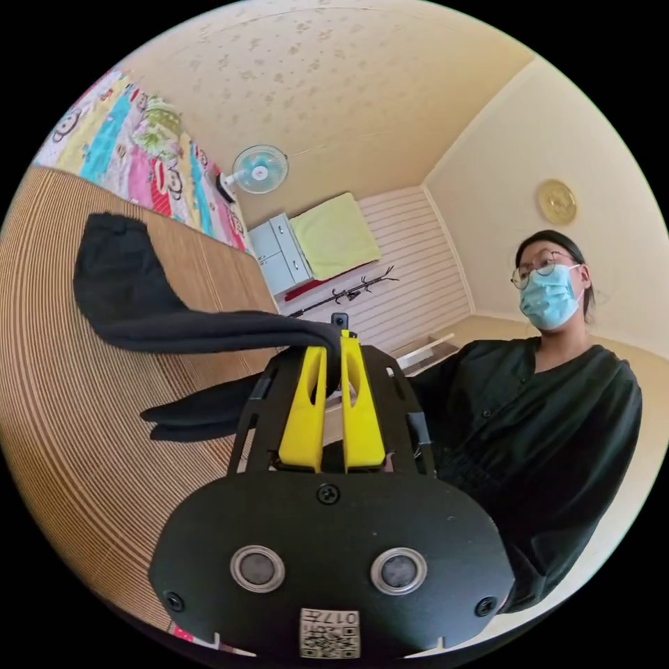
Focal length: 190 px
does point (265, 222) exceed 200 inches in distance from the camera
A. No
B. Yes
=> A
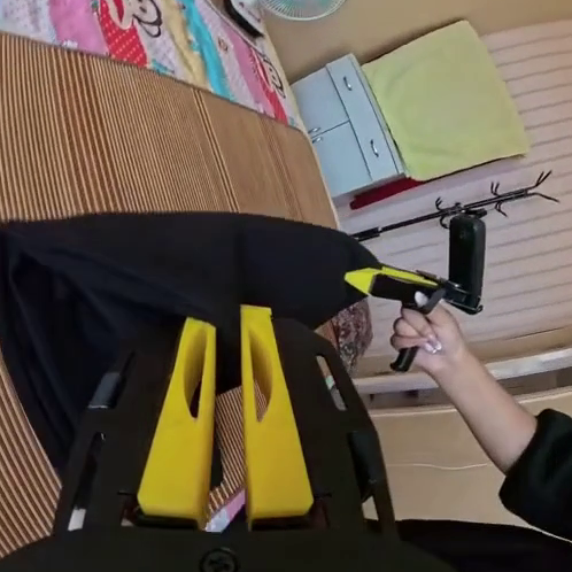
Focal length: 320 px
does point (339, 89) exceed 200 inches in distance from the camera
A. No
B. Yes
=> A
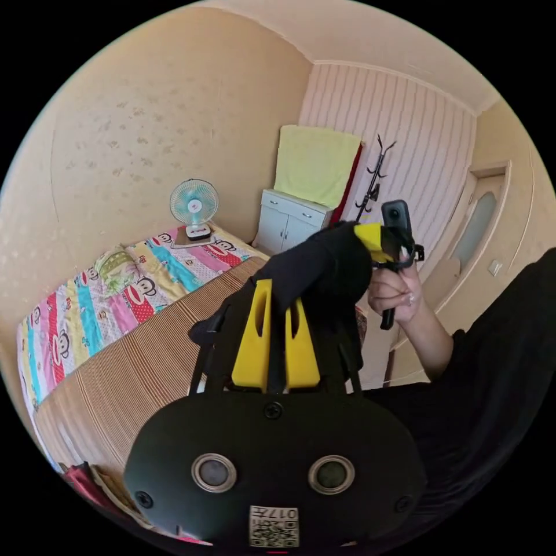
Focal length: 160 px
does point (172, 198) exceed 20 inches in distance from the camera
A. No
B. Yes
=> B
